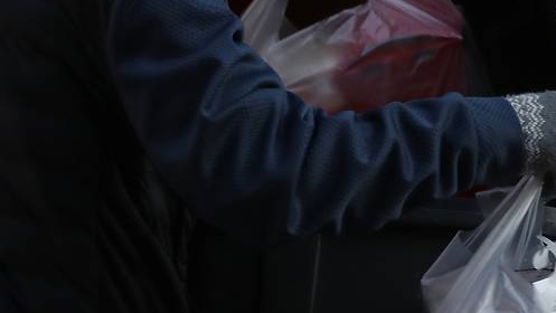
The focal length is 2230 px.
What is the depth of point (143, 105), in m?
1.95
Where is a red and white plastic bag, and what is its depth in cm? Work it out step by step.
Pixel: (364, 39)
Opposite edges: (245, 37), (462, 41)
Size in pixels = sqrt((462 - 245)^2 + (41 - 37)^2) = 217 px
Actual size: about 23.7 cm
Distance from the camera = focal length * actual size / size in pixels = 2230 * 23.7 / 217 = 243.6 cm
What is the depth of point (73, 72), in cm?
204.3
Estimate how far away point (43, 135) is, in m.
2.05
